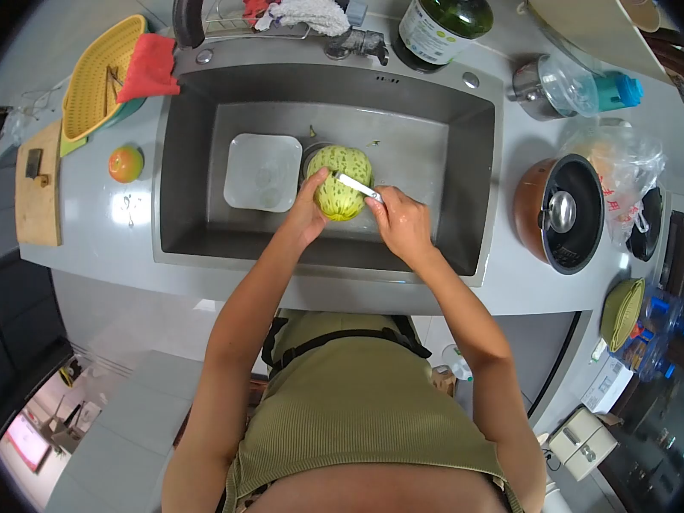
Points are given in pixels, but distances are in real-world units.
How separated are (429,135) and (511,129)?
23.1 cm

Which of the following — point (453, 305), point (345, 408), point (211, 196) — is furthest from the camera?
point (211, 196)

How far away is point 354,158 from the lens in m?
0.391

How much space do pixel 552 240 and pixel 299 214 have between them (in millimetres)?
527

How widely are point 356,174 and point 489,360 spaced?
338 millimetres

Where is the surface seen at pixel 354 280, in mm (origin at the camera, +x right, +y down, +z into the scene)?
(21, 40, 442)

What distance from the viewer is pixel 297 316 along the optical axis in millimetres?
483

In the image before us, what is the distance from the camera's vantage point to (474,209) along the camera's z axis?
487 millimetres

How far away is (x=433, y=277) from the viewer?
1.193ft

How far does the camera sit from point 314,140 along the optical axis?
58.7 cm

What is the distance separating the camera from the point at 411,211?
13.85 inches

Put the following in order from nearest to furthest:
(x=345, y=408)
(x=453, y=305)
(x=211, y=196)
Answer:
1. (x=345, y=408)
2. (x=453, y=305)
3. (x=211, y=196)

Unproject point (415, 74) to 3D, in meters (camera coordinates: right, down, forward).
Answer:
(0.129, -0.326, 0.374)

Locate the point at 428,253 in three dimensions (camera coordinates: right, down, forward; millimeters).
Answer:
(126, -4, 368)

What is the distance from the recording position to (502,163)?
41.8cm

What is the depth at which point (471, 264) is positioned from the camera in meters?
0.481

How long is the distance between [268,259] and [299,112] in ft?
1.325

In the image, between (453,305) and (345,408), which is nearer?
(345,408)

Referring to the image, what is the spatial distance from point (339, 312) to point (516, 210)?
1.289ft

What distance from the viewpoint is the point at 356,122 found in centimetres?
58.3

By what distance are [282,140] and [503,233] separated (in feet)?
1.708

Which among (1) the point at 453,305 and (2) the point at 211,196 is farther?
(2) the point at 211,196
